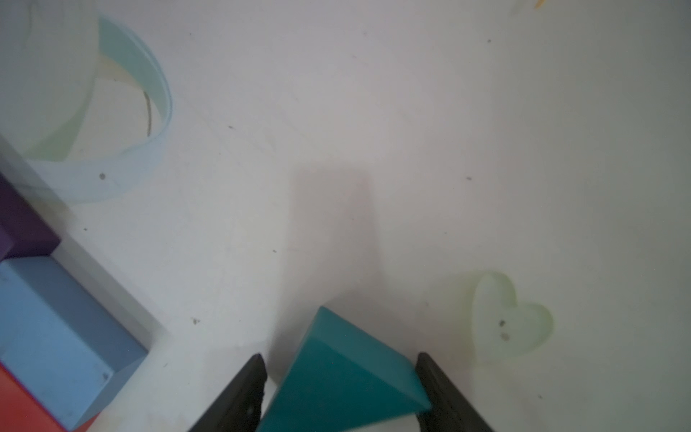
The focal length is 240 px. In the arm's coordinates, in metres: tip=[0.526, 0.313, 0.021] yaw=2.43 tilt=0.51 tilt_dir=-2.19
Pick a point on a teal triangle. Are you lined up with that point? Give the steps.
Teal triangle: at (351, 384)
Spot straight below the gripper: (340, 364)
Error right in the picture ≈ 0.005 m
Error up in the picture ≈ 0.005 m, after correcting for the viewing angle (in raw pixels, the point is below the landing spot)
Picture right, in the arm's axes = (cos(yaw), sin(yaw)) = (cos(2.43), sin(2.43)) = (-0.757, 0.653)
Picture up, in the arm's axes = (-sin(yaw), cos(yaw)) = (-0.653, -0.757)
Move = error right × picture right + error up × picture up = 0.005 × (-0.757, 0.653) + 0.005 × (-0.653, -0.757) = (-0.007, -0.001) m
Goal = tip + move = (0.526, 0.313) + (-0.007, -0.001) = (0.519, 0.312) m
Length of the move = √((-0.007)² + (-0.001)²) = 0.007 m
Lined up (within 0.02 m)? 0.007 < 0.02, so yes
